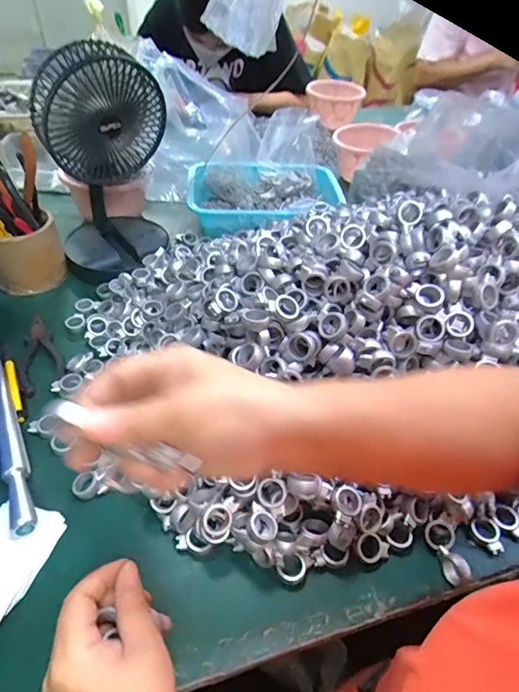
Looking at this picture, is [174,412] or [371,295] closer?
[174,412]

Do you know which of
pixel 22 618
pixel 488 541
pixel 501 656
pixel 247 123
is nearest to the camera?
pixel 501 656

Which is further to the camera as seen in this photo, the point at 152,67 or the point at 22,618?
the point at 152,67

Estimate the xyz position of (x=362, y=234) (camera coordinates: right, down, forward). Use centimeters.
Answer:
(10.5, -11.3, 46.1)

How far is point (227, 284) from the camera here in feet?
1.541

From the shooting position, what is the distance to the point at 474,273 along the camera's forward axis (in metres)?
0.418

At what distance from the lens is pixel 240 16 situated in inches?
16.76

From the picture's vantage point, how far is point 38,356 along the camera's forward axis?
552mm

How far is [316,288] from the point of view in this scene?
45.2 centimetres

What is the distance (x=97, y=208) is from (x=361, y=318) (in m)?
0.507

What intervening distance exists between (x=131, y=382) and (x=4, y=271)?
487mm

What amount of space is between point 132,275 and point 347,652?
0.509 m

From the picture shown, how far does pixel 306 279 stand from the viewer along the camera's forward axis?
17.48 inches

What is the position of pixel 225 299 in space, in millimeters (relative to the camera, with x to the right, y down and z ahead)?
(-34, -47, 453)

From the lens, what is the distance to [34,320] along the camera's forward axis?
0.597 metres

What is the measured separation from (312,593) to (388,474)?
0.167 m

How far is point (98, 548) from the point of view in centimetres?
39.7

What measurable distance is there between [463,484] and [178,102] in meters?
0.973

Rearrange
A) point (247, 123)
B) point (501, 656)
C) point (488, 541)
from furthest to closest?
1. point (247, 123)
2. point (488, 541)
3. point (501, 656)

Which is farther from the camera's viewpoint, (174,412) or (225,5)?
(225,5)

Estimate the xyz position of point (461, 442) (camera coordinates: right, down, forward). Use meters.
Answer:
(0.123, 0.059, 0.275)

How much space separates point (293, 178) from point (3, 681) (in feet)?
2.488

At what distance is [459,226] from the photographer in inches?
17.12
